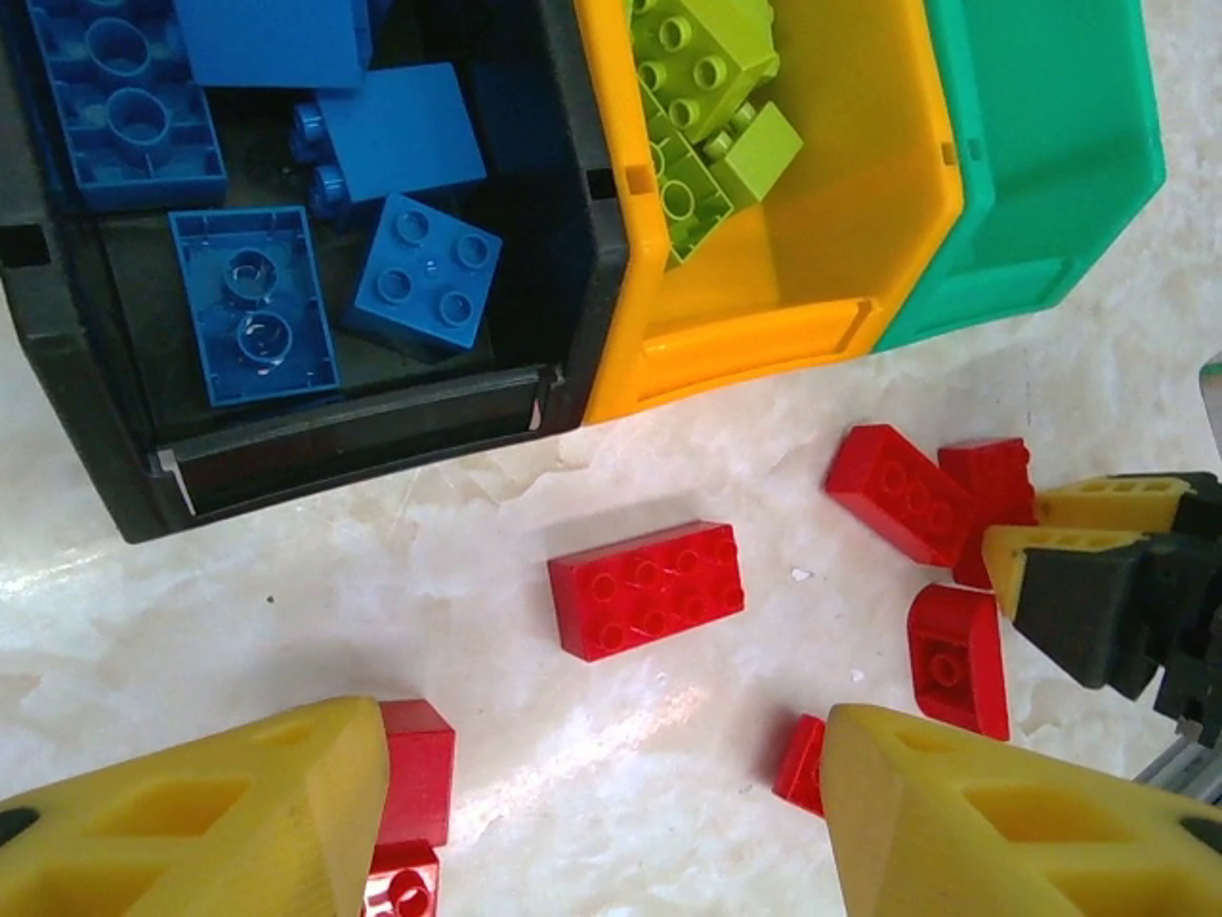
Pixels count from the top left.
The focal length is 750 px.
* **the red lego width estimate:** 3 centimeters
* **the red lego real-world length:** 7 centimeters
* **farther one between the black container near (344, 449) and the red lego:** the red lego
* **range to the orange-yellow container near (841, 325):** 26 centimeters
